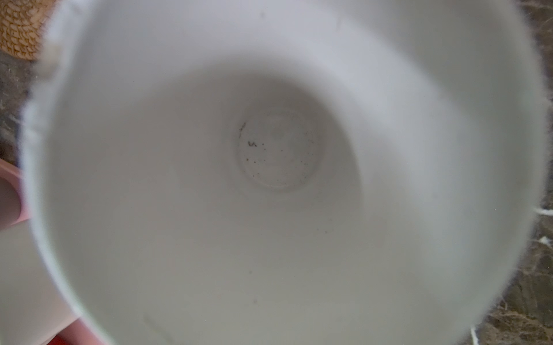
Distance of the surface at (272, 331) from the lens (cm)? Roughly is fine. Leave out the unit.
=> 6
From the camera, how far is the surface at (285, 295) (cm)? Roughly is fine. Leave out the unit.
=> 6
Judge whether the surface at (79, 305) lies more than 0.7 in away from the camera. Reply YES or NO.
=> YES
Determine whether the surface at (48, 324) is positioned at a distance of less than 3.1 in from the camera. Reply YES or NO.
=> NO
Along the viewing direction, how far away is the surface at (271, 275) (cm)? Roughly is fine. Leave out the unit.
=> 6
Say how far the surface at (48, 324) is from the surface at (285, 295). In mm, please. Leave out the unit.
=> 200
